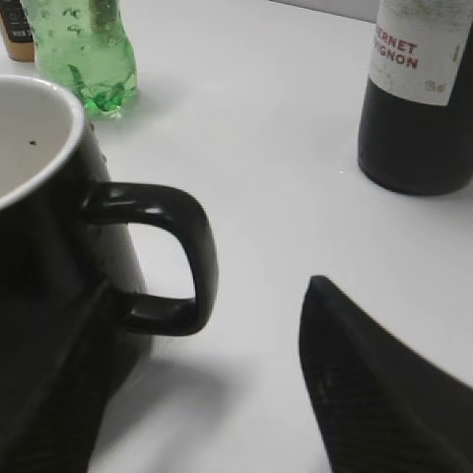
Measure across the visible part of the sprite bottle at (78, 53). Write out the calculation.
True span ≈ 5.6 cm
Edge pixels: (37, 63), (129, 42)
Span in pixels = sqrt((129 - 37)^2 + (63 - 42)^2) = 94 px
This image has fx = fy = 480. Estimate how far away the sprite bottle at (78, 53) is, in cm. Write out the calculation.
Distance from the camera = focal length * true span / span in pixels = 480 * 5.6 / 94 = 28.6 cm
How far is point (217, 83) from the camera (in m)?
0.329
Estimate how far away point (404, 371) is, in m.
0.080
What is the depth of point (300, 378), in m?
0.162
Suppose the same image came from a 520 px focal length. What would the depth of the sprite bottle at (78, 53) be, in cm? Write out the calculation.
Distance from the camera = focal length * true span / span in pixels = 520 * 5.6 / 94 = 31.0 cm
